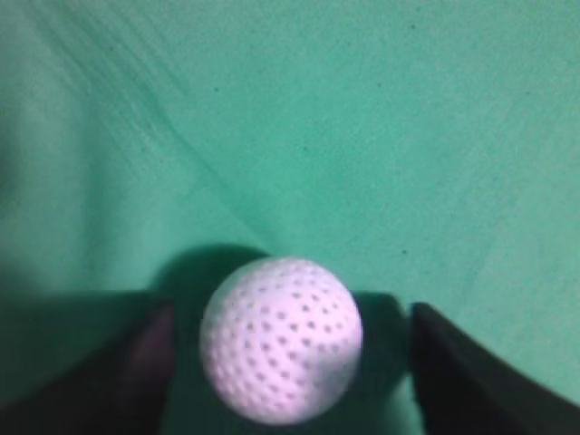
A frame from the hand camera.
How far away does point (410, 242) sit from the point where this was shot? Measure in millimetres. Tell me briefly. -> Point (410, 242) lies at roughly 133 millimeters from the camera.
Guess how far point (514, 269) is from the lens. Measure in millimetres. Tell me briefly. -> From the viewpoint of this photo, point (514, 269) is 133 millimeters away.
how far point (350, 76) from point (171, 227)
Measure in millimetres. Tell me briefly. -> A string stretched from point (350, 76) to point (171, 227) would measure 70 millimeters.
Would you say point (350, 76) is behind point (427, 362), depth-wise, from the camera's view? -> Yep
